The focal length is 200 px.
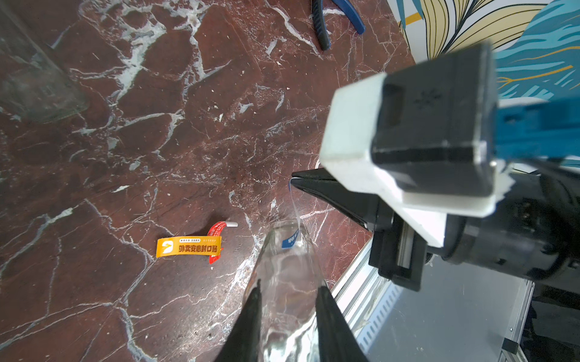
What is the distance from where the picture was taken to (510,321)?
57.5 centimetres

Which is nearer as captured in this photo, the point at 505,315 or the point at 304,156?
the point at 304,156

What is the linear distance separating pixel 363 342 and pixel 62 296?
416 mm

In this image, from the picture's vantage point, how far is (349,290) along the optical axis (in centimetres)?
35.4

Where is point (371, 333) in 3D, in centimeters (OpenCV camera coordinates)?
(14.6, 25.7, 36.2)

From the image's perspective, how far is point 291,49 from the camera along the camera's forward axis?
350 mm

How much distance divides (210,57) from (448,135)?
323 mm

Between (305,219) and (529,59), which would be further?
(529,59)

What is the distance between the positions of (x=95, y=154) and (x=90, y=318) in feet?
0.532

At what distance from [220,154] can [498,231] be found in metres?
0.278

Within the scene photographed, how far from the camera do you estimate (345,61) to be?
1.326 ft

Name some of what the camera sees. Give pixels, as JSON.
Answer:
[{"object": "strip", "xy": [290, 240]}, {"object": "glass", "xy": [287, 266]}]

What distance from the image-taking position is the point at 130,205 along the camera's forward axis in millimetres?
234

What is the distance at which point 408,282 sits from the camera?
4.42 inches

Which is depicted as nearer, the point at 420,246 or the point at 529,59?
the point at 420,246

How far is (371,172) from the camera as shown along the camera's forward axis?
2.64 inches

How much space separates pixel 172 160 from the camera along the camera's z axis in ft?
0.841

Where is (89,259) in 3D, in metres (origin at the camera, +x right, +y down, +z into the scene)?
(-0.211, 0.079, 0.214)
